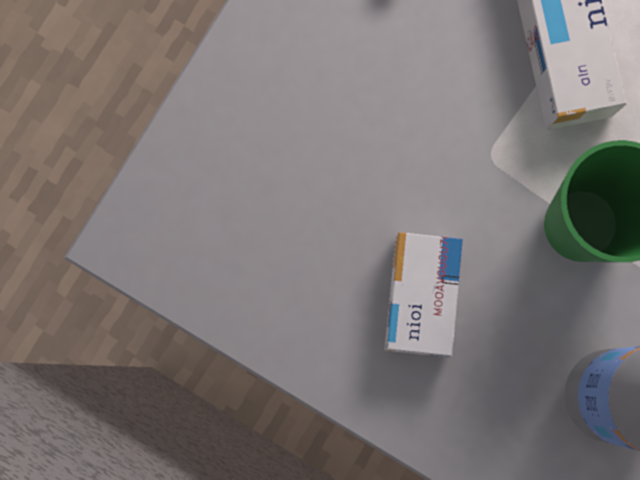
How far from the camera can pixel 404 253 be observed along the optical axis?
28.53 inches

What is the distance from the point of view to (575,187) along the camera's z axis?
74.3cm

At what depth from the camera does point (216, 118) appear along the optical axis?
767 mm

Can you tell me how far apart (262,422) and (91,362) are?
237 mm

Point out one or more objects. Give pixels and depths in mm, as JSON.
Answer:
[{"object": "cup", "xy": [598, 206], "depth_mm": 756}]

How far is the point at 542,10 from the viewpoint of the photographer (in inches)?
28.91

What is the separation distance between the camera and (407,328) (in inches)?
28.31

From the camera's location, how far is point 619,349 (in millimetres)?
687

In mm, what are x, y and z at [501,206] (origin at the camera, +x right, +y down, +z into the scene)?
(119, -22, 760)

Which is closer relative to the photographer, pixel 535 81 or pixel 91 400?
pixel 535 81

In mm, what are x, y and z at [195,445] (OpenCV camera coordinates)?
(-106, 175, 987)

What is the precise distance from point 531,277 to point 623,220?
69mm

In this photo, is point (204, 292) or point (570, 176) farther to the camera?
point (204, 292)

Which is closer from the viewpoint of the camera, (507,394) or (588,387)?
(588,387)

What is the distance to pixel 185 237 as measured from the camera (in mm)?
758

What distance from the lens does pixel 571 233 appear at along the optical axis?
65.1 cm

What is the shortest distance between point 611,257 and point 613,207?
110 mm

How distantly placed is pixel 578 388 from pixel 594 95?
0.603 ft
